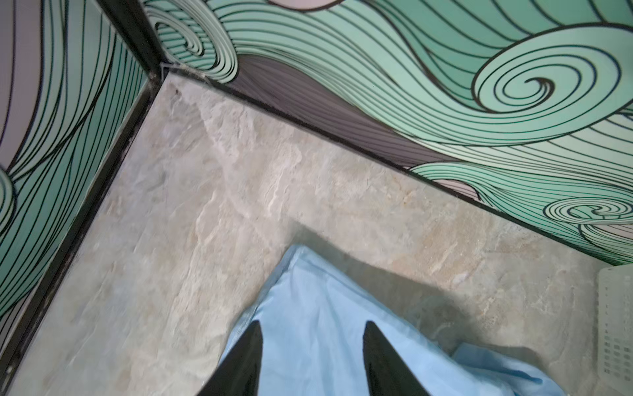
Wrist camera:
forward gap from fingertips along the gripper's axis to the fabric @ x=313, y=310: 5.9 in.
the fabric sideways correction: Right 0.2 in.
